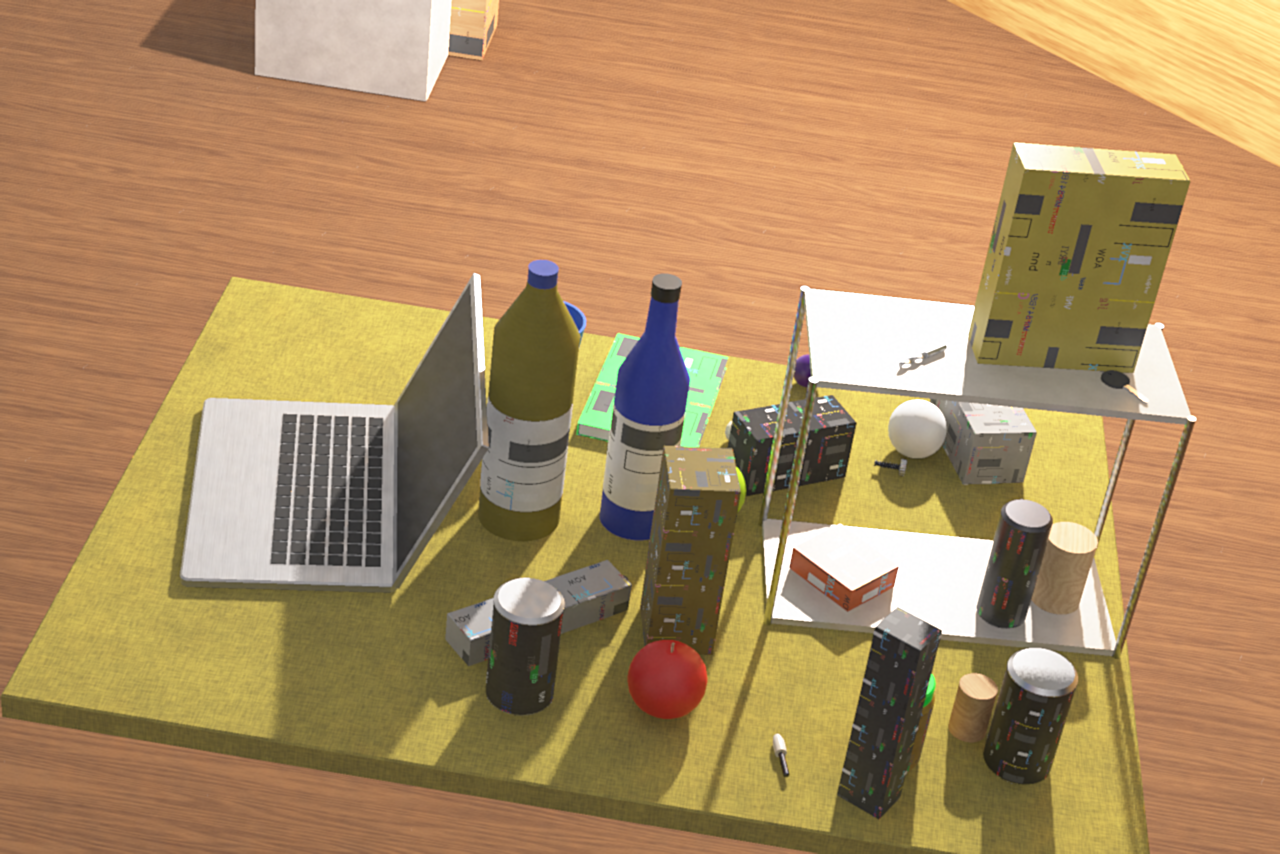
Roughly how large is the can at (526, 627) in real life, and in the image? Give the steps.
Real size ≈ 13.4 cm
Edge pixels: (518, 715), (531, 578)
Size in pixels = √((531 − 518)² + (715 − 578)²) = 138 px
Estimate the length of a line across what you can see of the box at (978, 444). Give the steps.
Real size ≈ 10.2 cm
Edge pixels: (944, 441), (1032, 449)
Size in pixels = √((1032 − 944)² + (449 − 441)²) = 88 px
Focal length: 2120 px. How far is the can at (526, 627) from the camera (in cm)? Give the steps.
Depth = focal length × real size / size in pixels = 2120 × 13.4 / 138 = 205.9 cm
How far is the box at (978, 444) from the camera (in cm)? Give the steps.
Depth = focal length × real size / size in pixels = 2120 × 10.2 / 88 = 245.7 cm
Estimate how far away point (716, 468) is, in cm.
203.6
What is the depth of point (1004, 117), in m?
4.756
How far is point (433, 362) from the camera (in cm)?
231.7
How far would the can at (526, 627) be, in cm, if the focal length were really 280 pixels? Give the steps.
Depth = focal length × real size / size in pixels = 280 × 13.4 / 138 = 27.2 cm
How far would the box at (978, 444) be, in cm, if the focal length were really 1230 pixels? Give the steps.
Depth = focal length × real size / size in pixels = 1230 × 10.2 / 88 = 142.6 cm
